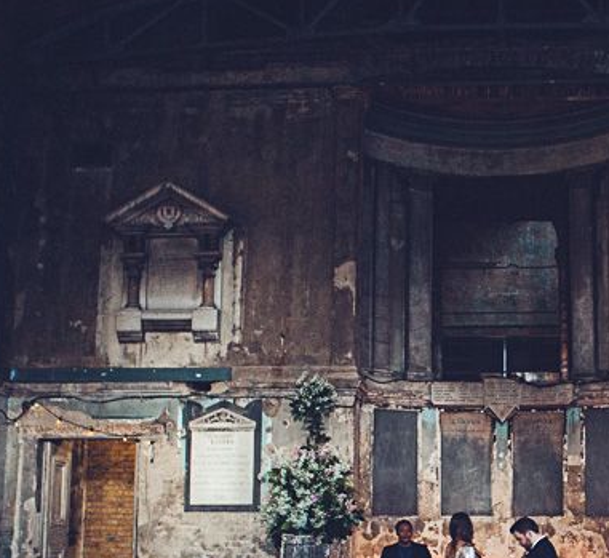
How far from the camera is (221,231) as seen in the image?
14931 mm

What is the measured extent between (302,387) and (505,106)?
18.0 ft

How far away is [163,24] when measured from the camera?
15781 millimetres

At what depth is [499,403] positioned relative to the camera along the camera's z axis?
15875 millimetres

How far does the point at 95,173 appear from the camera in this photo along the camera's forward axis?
15.5 metres

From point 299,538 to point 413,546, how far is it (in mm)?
2001

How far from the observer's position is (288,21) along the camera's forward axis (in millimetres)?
16002

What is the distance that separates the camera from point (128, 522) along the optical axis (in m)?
18.1

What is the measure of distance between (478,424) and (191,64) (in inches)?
250

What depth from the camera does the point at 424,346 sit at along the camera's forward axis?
16.8m

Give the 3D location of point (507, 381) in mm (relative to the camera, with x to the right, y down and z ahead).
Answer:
(2824, 1427, 15909)

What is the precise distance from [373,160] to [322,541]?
19.0 ft

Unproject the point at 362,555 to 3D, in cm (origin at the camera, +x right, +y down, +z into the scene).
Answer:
(77, 372, 1522)

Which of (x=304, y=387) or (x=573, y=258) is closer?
(x=304, y=387)

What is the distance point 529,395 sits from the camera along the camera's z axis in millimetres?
15921

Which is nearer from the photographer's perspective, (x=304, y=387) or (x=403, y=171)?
(x=304, y=387)

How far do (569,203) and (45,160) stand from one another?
24.8 ft

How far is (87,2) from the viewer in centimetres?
1503

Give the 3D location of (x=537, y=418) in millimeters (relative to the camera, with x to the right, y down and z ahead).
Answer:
(3266, 1949, 15985)

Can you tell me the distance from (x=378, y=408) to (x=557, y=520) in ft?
9.43
